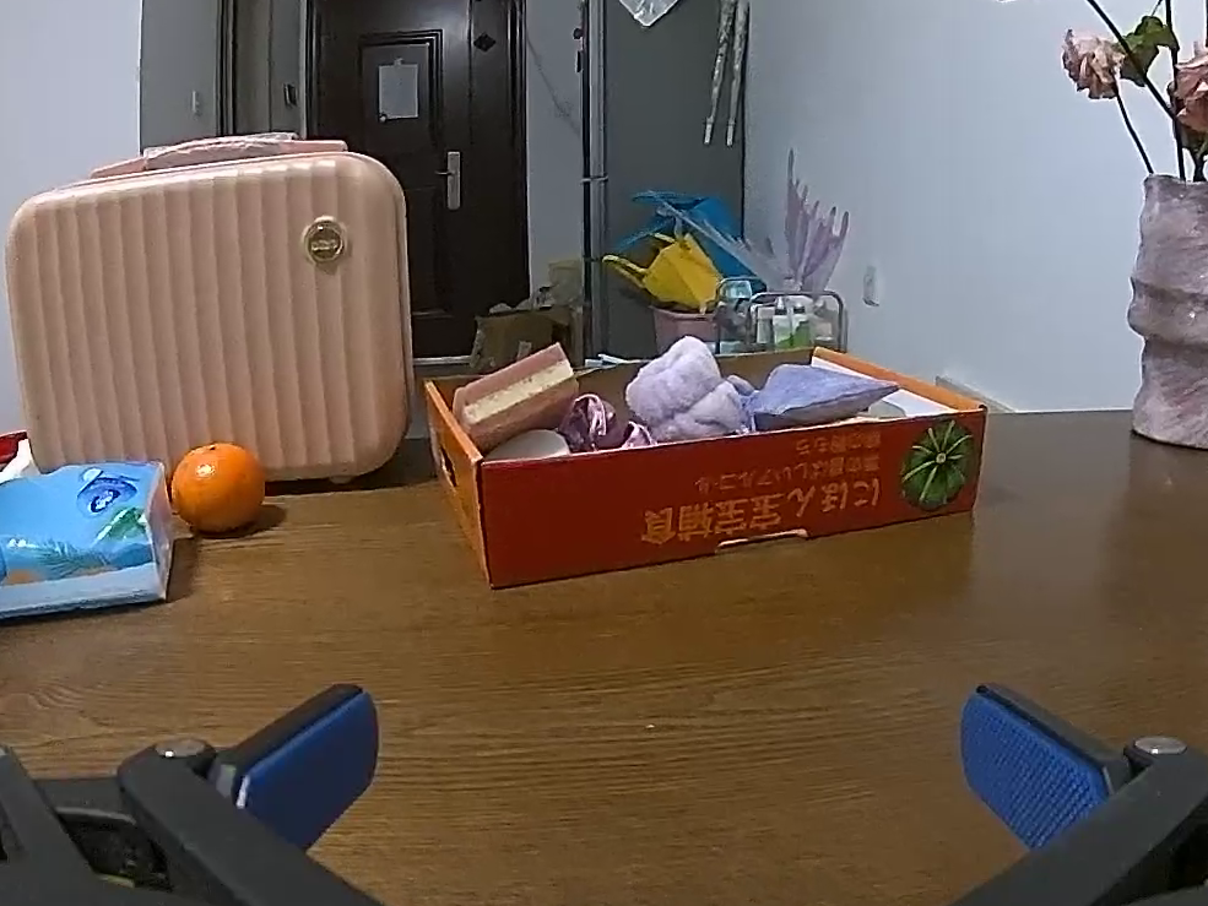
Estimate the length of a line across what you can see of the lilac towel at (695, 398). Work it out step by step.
Physical span ≈ 5.5 cm
Edge pixels: (649, 432), (723, 378)
Apparent span = sqrt((723 - 649)^2 + (432 - 378)^2) = 92 px
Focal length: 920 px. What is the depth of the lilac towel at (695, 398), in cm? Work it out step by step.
Distance from the camera = focal length * physical span / apparent span = 920 * 5.5 / 92 = 55.0 cm
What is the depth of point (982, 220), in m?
1.543
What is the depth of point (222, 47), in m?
3.191
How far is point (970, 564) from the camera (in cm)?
51.1
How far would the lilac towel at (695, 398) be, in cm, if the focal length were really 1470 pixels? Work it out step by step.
Distance from the camera = focal length * physical span / apparent span = 1470 * 5.5 / 92 = 87.9 cm
